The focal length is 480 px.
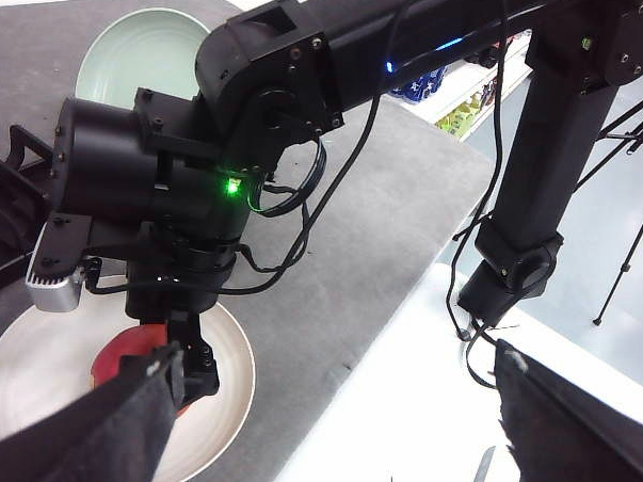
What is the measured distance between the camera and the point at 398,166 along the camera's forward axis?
0.82 m

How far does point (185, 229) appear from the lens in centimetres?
29.7

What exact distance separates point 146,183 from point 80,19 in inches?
29.25

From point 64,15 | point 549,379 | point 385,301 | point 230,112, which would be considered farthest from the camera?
point 64,15

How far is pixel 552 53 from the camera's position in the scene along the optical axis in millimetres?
362

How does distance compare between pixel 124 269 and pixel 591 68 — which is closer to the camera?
pixel 591 68

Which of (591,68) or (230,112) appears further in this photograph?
(591,68)

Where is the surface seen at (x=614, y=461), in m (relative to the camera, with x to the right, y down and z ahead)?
(0.046, 0.034, 0.074)

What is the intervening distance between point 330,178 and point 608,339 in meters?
1.63

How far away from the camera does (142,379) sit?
0.337 ft

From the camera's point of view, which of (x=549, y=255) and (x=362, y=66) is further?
(x=549, y=255)

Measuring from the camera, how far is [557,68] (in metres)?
0.36

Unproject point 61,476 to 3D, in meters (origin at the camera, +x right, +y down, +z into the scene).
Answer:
(-0.039, 0.036, 0.075)

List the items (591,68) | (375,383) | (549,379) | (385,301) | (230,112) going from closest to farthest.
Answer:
(549,379) → (230,112) → (591,68) → (375,383) → (385,301)

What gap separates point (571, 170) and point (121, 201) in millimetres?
372

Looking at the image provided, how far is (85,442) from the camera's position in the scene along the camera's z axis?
81 mm

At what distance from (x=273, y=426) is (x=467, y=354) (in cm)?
25.0

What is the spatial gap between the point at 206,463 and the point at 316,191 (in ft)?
1.35

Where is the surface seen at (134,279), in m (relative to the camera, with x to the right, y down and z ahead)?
(-0.121, 0.025, 0.321)

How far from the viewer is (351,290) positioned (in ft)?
1.89

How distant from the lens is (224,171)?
0.28 meters

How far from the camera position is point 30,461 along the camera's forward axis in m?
0.07

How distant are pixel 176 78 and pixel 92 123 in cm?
36.0
